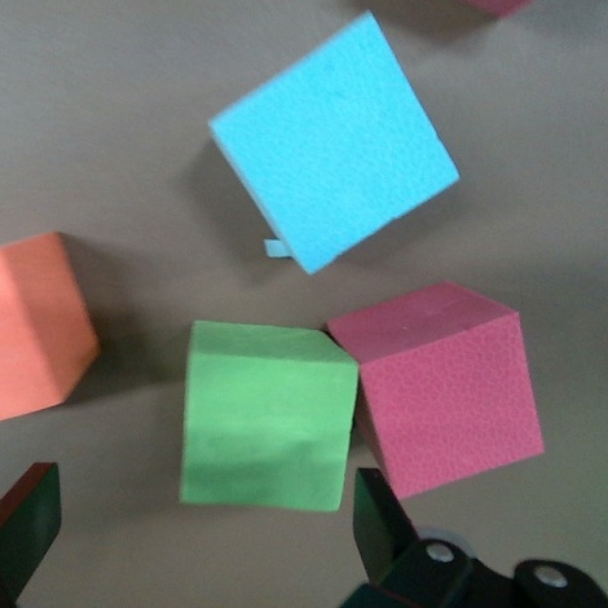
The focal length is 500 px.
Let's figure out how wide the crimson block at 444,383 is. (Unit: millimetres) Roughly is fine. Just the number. 59
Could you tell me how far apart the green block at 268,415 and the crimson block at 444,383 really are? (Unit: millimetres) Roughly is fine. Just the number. 64
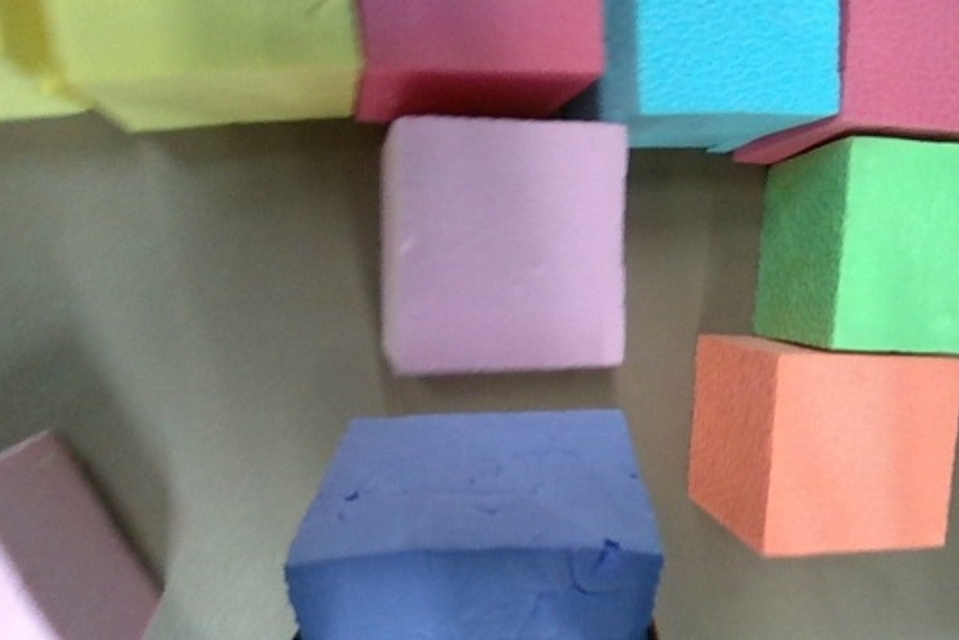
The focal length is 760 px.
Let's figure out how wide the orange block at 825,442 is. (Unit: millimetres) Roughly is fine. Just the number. 82
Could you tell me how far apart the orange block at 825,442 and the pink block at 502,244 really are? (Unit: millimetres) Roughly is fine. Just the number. 110
